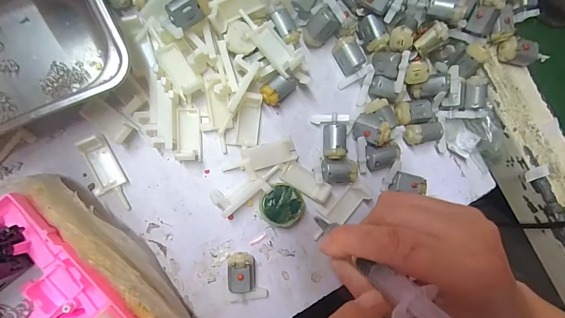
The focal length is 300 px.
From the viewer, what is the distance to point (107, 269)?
189 millimetres

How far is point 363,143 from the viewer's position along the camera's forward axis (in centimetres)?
24.2

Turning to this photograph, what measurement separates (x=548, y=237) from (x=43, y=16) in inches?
18.50

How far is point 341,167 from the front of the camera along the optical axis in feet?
0.769

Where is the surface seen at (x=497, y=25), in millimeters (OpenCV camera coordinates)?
(174, -108, 246)

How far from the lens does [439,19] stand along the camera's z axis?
0.238m

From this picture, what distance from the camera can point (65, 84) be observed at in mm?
218

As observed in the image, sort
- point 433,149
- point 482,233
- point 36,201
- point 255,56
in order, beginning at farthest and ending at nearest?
point 433,149, point 255,56, point 36,201, point 482,233

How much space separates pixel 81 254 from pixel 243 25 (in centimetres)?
18.9

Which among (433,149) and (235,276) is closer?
(235,276)

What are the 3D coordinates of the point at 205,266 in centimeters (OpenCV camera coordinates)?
(-6.0, 8.4, 23.7)

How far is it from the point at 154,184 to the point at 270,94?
0.373 feet

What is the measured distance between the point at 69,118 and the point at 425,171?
290mm

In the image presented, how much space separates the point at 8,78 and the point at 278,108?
0.646ft

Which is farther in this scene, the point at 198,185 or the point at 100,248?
the point at 198,185

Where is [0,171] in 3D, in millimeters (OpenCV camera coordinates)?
(-203, 9, 218)

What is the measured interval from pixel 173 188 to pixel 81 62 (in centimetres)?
11.5

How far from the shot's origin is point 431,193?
266mm

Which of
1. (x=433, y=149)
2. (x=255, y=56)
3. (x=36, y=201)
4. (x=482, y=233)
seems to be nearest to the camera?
(x=482, y=233)

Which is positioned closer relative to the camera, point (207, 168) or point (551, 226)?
point (207, 168)

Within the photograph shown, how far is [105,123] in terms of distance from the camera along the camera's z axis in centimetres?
22.9

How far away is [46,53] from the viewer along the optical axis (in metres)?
0.221

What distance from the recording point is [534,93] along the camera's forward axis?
0.870ft
